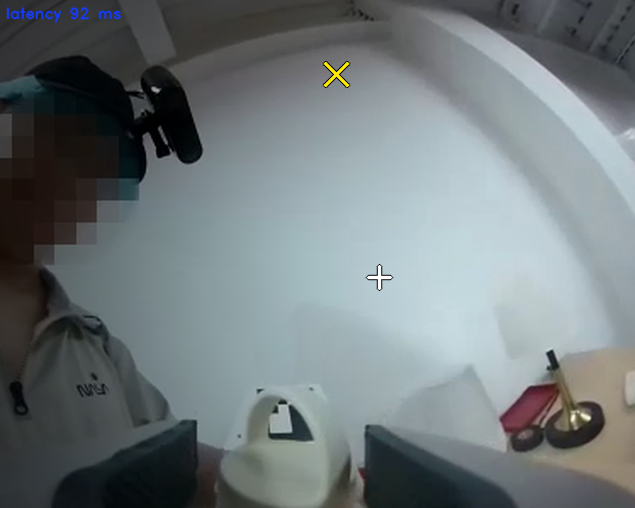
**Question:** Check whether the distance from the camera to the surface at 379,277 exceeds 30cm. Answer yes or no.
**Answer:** yes

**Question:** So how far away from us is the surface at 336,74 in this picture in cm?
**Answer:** Along the camera's viewing axis, the surface at 336,74 is 117.1cm out.

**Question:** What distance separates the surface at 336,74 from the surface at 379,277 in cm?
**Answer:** From the surface at 336,74 to the surface at 379,277 it is 104.8cm.

